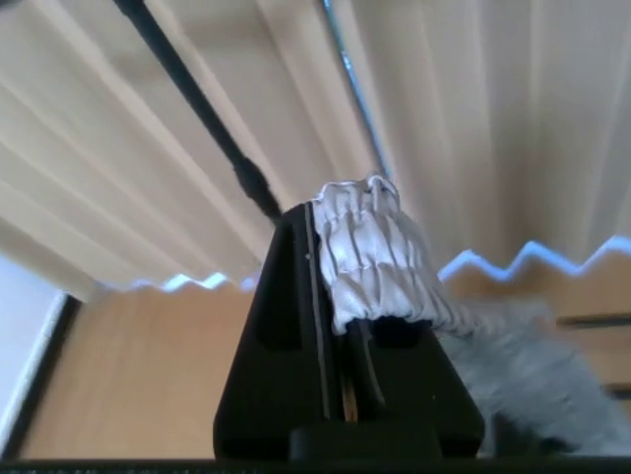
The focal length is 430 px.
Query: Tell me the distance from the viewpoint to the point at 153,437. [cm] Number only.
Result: 134.4
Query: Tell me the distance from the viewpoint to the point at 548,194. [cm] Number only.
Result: 96.6
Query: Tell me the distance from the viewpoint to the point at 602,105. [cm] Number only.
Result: 73.4
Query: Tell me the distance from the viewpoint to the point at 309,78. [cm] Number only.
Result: 76.0
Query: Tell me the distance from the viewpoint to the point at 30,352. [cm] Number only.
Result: 157.7
